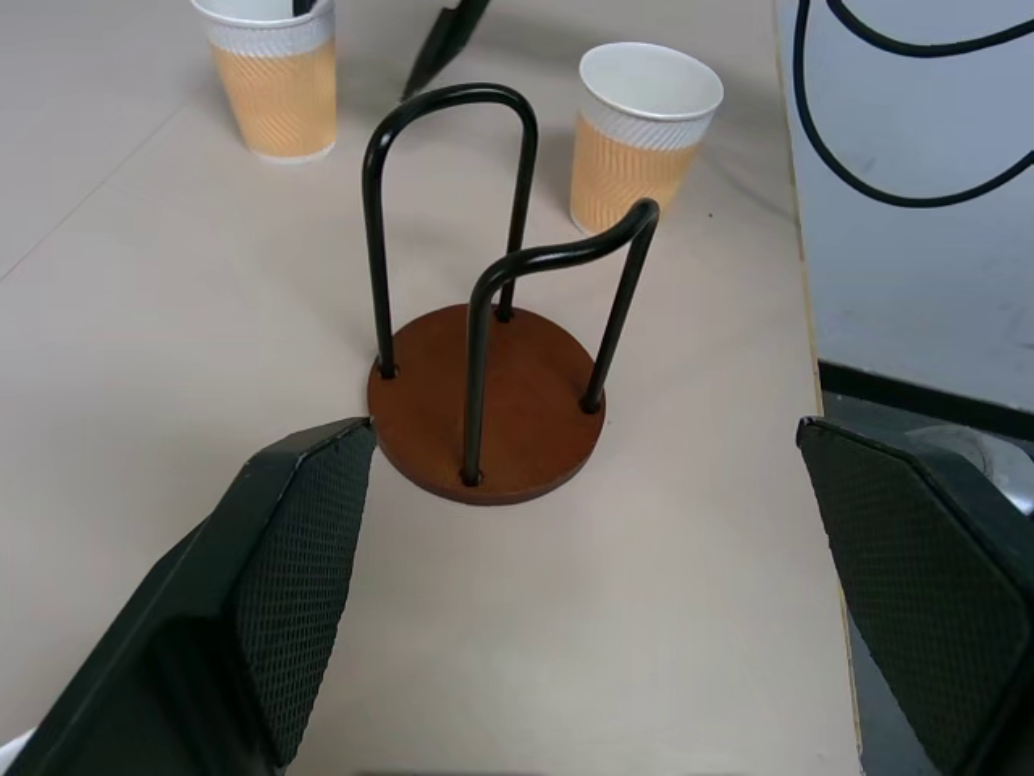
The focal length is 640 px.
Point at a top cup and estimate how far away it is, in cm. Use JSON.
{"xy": [622, 133], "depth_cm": 30.3}
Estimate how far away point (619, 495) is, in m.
0.269
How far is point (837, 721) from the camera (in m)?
0.229
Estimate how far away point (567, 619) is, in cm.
23.7
